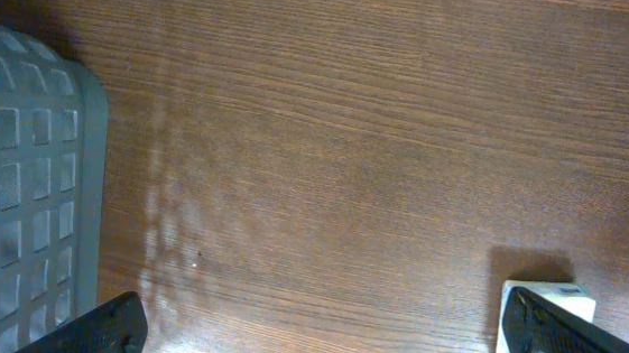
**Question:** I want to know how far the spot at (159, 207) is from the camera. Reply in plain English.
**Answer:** The distance from the camera to the spot at (159, 207) comes out to 31.6 centimeters.

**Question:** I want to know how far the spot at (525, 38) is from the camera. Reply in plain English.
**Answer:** The distance from the camera to the spot at (525, 38) comes out to 24.0 centimeters.

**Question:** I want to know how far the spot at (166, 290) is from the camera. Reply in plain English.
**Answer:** The distance from the camera to the spot at (166, 290) comes out to 32.9 centimeters.

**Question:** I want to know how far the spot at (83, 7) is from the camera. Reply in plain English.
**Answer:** The distance from the camera to the spot at (83, 7) comes out to 30.0 centimeters.

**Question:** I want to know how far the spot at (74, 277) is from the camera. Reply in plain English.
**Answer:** The distance from the camera to the spot at (74, 277) comes out to 30.2 centimeters.

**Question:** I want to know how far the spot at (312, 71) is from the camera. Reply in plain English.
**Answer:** The distance from the camera to the spot at (312, 71) comes out to 27.2 centimeters.

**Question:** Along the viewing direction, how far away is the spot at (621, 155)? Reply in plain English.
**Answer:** The spot at (621, 155) lies at roughly 23.9 centimeters from the camera.

